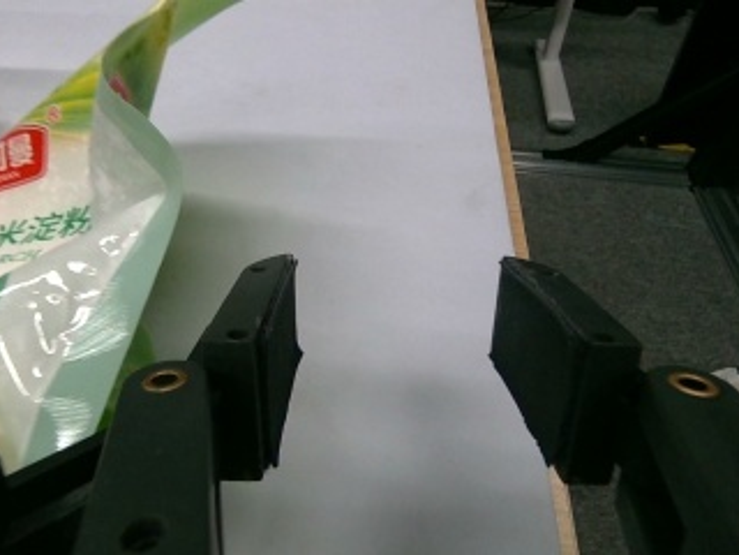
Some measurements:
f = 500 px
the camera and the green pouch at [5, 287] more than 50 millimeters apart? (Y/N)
Y.

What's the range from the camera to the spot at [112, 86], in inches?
5 inches.

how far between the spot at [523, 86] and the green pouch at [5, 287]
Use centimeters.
161 centimeters.

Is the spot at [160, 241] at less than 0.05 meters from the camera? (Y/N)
N.

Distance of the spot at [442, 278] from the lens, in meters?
0.18 meters.

